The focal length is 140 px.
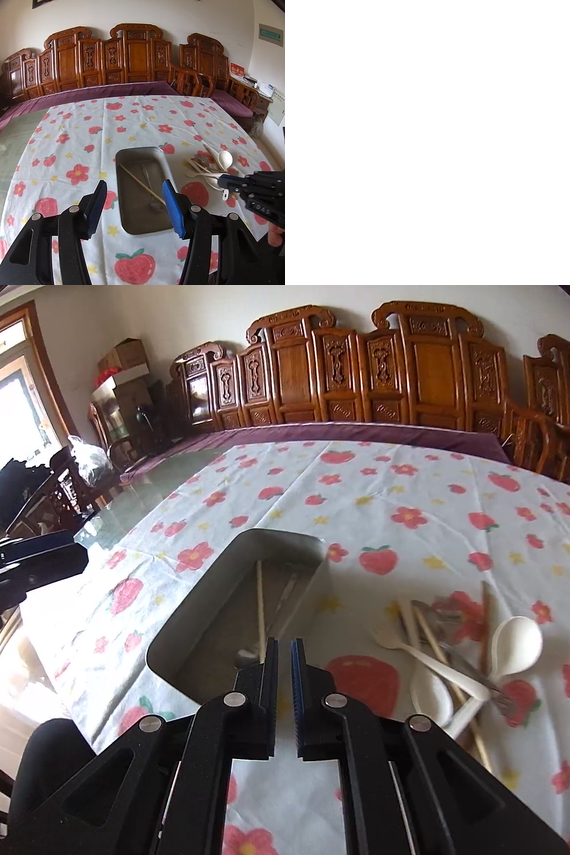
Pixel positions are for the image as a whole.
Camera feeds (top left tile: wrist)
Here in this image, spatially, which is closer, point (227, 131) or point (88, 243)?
point (88, 243)

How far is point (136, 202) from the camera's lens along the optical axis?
0.936 feet

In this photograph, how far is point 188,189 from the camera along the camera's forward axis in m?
0.32

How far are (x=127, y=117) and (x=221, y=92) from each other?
134.3cm

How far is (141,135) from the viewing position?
46.2 centimetres

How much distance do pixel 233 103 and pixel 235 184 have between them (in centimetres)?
125.3

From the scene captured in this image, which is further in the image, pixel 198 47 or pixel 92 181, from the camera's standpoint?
pixel 198 47

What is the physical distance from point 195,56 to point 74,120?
1.40 m

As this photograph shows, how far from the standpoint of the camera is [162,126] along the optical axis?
51.3 cm

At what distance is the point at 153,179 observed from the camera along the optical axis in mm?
337

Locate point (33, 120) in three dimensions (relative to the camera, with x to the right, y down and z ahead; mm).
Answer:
(-568, -126, 532)

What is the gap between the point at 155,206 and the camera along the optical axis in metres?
0.28

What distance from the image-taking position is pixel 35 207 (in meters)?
0.23

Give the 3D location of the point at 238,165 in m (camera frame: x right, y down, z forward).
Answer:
(0.341, 0.074, 0.383)

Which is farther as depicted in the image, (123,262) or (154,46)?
(154,46)

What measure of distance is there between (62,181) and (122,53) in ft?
4.05

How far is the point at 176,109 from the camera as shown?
0.62 meters
